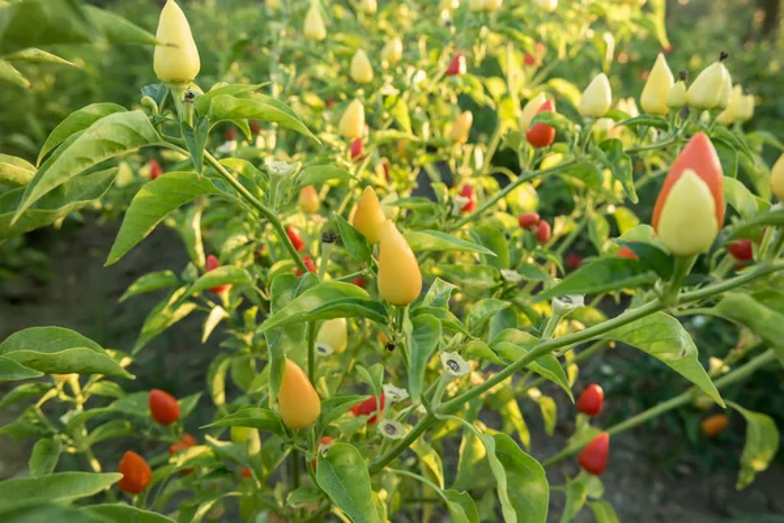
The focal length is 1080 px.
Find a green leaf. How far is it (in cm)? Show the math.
Position in the image: (90, 152)
Edges: (15, 217), (147, 117)
Apparent size = √((147 − 15)² + (217 − 117)²) = 166 px
Actual size ≈ 5.0 cm
Distance from the camera = focal length × actual size / apparent size = 1080 × 5.0 / 166 = 32.5 cm
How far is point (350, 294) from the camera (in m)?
0.355
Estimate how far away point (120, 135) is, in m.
0.336
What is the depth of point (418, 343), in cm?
34.7
